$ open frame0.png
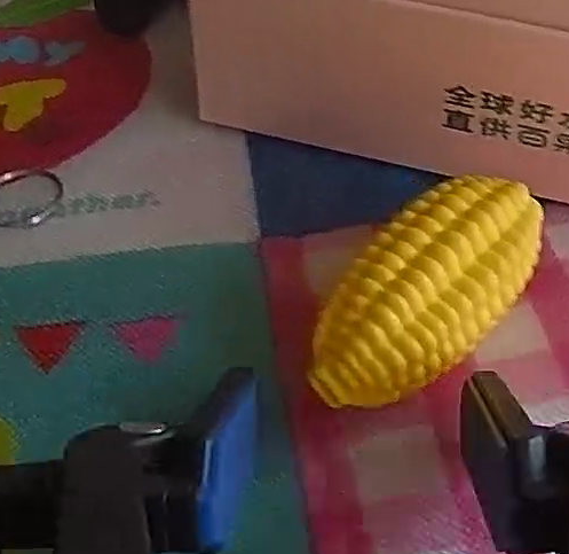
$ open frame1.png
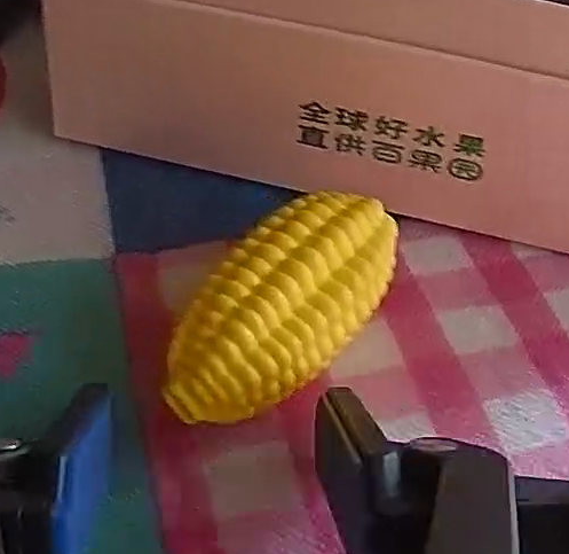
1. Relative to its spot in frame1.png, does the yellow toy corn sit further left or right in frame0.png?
right
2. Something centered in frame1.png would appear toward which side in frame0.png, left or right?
right
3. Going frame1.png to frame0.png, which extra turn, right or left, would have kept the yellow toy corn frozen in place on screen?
right
